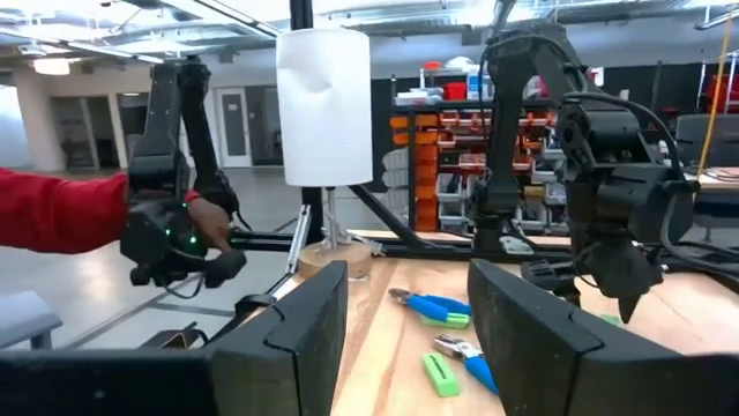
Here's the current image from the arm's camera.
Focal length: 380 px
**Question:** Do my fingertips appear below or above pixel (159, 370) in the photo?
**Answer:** Above

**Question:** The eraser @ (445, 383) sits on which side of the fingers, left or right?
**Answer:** Right

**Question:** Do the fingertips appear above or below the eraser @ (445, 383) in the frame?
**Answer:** Above

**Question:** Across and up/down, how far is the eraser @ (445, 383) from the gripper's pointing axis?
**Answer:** 65 mm to the right / 244 mm down

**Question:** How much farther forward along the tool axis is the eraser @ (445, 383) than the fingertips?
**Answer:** ~199 mm

